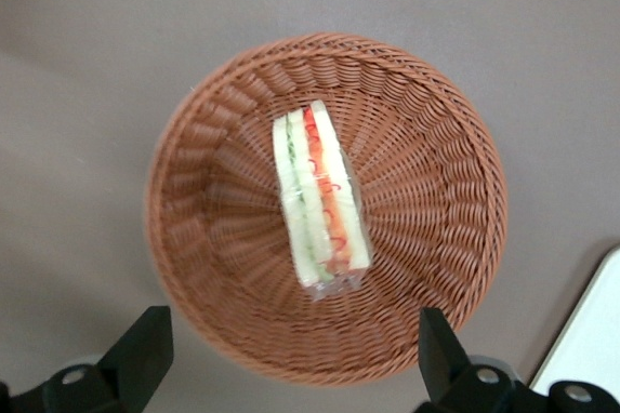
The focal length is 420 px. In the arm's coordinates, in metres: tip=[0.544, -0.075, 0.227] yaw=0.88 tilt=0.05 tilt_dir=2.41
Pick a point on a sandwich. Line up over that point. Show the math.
Sandwich: at (319, 201)
Where the gripper would land: (309, 241)
Gap right in the picture ~ 0.007 m
Gap up in the picture ~ 0.025 m
Picture right, in the arm's axes = (cos(yaw), sin(yaw)) = (cos(0.88), sin(0.88)) = (0.637, 0.771)
Picture up, in the arm's axes = (-sin(yaw), cos(yaw)) = (-0.771, 0.637)
Move = gap right * picture right + gap up * picture up = 0.007 * (0.637, 0.771) + 0.025 * (-0.771, 0.637) = (-0.015, 0.021) m
Target = tip + move = (0.544, -0.075) + (-0.015, 0.021) = (0.529, -0.054) m
Length of the move = sqrt((-0.015)**2 + 0.021**2) = 0.026 m
Lined up before moving (within 0.02 m)? 0.026 >= 0.02, so no
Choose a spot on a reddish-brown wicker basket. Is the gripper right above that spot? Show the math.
Reddish-brown wicker basket: at (435, 164)
Where the gripper would land: (309, 241)
Gap right in the picture ~ 0.107 m
Gap up in the picture ~ 0.040 m
Picture right, in the arm's axes = (cos(yaw), sin(yaw)) = (cos(0.88), sin(0.88)) = (0.637, 0.771)
Picture up, in the arm's axes = (-sin(yaw), cos(yaw)) = (-0.771, 0.637)
Move = gap right * picture right + gap up * picture up = 0.107 * (0.637, 0.771) + 0.040 * (-0.771, 0.637) = (0.037, 0.108) m
Target = tip + move = (0.544, -0.075) + (0.037, 0.108) = (0.581, 0.033) m
Length of the move = sqrt(0.037**2 + 0.108**2) = 0.114 m
Lined up (within 0.02 m)? 0.114 >= 0.02, so no
